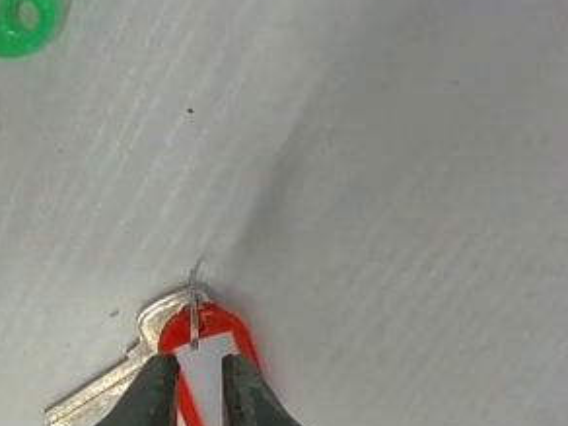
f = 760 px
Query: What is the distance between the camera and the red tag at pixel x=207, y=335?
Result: 17.6 cm
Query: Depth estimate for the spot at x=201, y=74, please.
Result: 15.9 cm
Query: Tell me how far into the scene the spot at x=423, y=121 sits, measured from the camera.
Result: 16.9 cm
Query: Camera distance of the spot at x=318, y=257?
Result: 17.5 cm
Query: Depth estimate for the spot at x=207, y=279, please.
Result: 17.3 cm
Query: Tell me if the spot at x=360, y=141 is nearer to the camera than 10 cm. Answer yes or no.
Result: No
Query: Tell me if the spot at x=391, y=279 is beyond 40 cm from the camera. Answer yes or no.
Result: No
